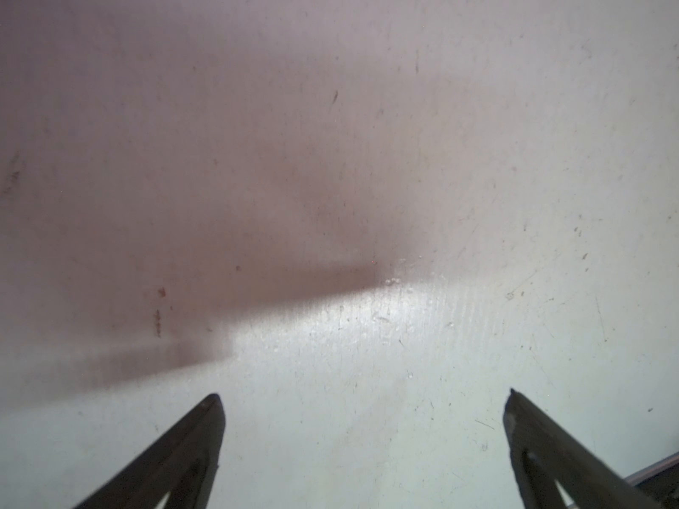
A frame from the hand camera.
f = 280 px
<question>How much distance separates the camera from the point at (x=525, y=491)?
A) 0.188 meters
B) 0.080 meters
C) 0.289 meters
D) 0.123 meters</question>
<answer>B</answer>
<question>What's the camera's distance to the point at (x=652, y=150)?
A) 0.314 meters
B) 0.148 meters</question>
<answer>B</answer>
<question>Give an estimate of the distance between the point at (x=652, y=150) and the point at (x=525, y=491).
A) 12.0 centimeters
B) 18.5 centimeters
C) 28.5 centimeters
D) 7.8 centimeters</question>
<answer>B</answer>
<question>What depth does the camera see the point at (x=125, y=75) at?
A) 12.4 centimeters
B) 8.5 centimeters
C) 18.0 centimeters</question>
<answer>B</answer>
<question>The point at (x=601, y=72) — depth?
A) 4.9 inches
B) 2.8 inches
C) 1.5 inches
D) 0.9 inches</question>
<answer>A</answer>
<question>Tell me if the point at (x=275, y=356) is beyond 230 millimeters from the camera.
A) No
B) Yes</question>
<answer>A</answer>
